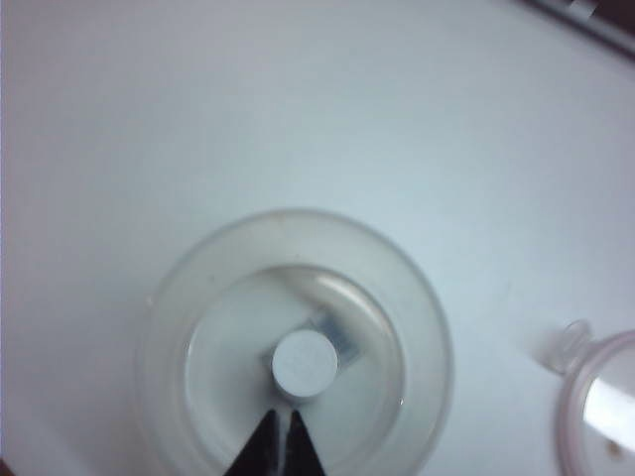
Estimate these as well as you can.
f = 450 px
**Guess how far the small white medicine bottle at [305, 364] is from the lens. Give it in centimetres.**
22.0 centimetres.

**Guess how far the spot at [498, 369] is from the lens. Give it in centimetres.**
29.0 centimetres.

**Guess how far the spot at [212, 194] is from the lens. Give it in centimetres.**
33.5 centimetres.

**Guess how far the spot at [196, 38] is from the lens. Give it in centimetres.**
40.2 centimetres.

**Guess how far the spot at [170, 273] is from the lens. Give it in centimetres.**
30.7 centimetres.

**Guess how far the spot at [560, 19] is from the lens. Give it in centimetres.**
43.6 centimetres.

